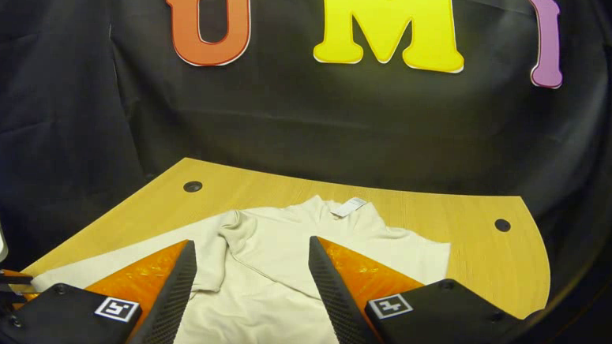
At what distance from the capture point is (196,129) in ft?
2.492

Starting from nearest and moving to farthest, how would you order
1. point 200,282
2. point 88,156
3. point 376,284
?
point 376,284
point 200,282
point 88,156

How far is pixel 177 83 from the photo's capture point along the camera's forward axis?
681 millimetres

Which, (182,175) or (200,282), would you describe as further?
(182,175)

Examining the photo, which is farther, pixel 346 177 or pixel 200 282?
pixel 346 177

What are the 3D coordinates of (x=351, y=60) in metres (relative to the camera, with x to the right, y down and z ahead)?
(0.116, -0.286, 0.533)

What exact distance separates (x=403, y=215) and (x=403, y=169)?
0.144m

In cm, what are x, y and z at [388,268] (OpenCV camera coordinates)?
(4.5, 5.8, 12.0)

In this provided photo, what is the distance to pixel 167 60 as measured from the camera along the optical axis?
642mm

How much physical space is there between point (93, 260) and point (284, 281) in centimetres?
39.5

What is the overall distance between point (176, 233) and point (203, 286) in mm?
179

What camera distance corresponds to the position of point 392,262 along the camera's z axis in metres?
0.445

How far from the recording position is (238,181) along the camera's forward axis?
0.707m

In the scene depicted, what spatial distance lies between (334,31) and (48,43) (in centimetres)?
94.7

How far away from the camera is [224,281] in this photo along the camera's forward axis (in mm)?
399

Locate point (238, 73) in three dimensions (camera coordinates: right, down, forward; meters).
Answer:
(-0.177, -0.303, 0.625)

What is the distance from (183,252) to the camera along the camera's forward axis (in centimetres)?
13.1

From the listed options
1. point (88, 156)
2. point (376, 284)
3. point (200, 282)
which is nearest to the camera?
point (376, 284)

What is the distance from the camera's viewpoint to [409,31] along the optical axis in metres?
0.457

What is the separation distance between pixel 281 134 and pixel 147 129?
1.800 ft

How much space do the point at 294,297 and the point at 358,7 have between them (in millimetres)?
668

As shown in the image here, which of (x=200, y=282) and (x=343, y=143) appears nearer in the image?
(x=200, y=282)

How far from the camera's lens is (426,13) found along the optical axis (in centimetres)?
42.2
